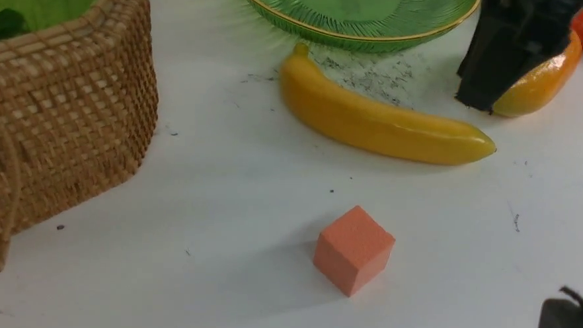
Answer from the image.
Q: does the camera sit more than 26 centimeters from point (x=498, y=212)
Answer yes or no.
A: yes
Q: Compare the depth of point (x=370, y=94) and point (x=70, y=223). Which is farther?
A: point (x=370, y=94)
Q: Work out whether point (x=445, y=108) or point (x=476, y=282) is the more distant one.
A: point (x=445, y=108)
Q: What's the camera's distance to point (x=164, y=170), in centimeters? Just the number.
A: 43.2
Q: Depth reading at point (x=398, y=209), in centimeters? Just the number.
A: 43.8
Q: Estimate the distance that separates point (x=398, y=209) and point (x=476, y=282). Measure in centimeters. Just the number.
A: 7.7
